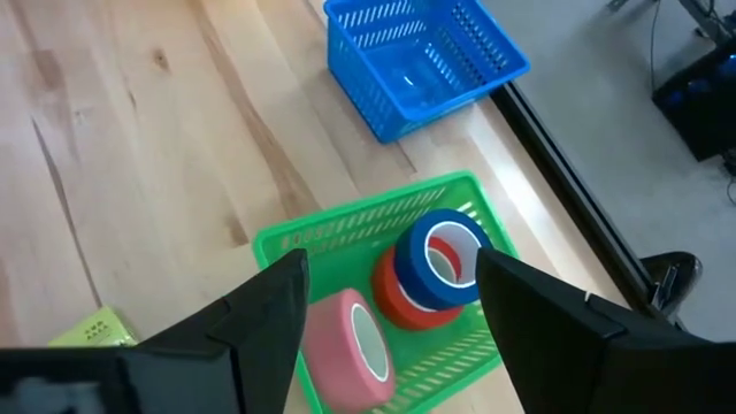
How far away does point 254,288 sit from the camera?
79 mm

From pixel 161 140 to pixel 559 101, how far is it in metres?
2.036

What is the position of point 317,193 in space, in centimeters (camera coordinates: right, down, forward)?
(-3.4, -0.8, 27.2)

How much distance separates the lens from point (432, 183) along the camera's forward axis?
237mm

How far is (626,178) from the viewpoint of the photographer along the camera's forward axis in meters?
1.814

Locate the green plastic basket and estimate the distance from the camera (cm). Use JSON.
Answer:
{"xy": [344, 235], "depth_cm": 23.9}

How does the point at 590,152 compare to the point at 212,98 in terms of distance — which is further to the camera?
the point at 590,152

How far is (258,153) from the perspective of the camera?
269mm

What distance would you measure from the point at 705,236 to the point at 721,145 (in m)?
0.515

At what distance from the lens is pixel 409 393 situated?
7.87 inches

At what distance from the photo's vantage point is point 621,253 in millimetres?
330

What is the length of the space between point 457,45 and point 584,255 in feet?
0.753

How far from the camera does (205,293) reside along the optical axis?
0.222 metres

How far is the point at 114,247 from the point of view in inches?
8.49

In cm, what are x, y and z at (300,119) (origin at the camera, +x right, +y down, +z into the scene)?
(-5.0, -6.7, 29.2)

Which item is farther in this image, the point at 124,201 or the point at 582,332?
the point at 124,201

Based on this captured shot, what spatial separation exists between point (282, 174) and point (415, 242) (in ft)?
0.360
